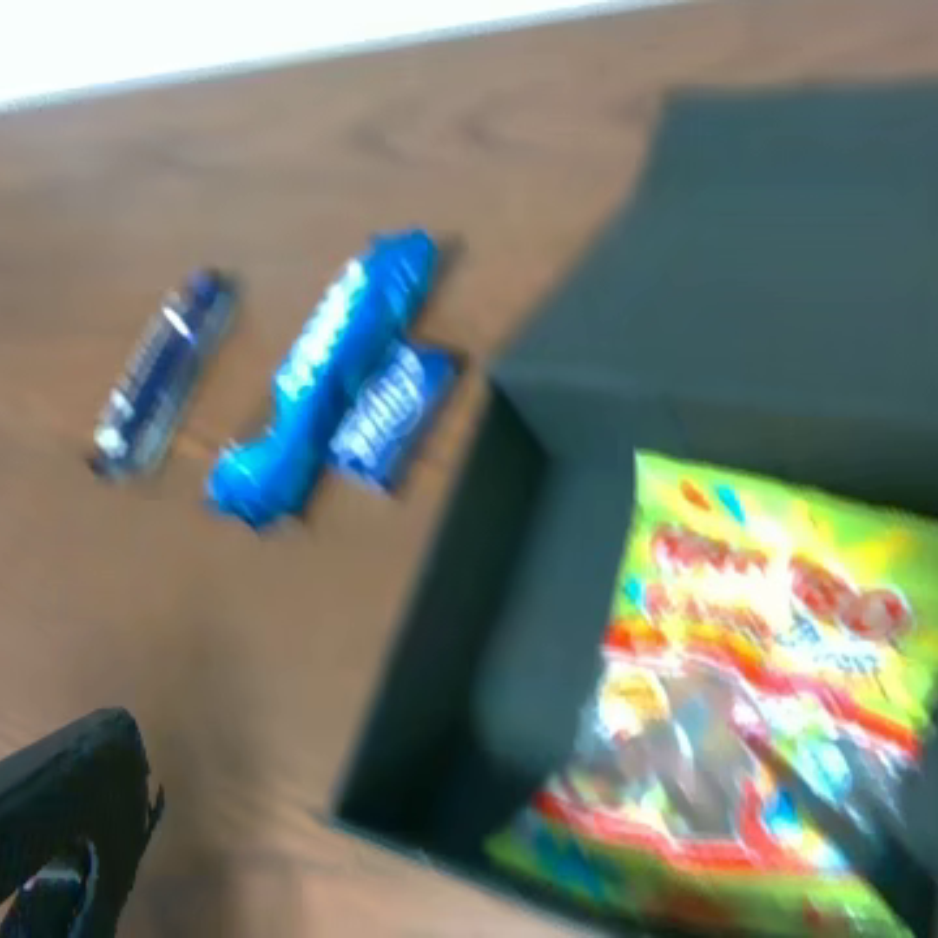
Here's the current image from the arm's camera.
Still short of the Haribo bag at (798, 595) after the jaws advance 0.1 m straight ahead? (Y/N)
Y
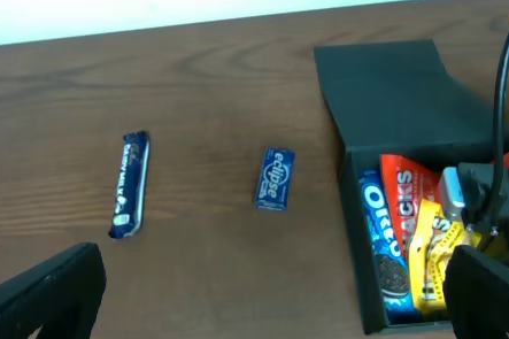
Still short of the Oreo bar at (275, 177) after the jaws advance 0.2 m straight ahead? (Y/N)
Y
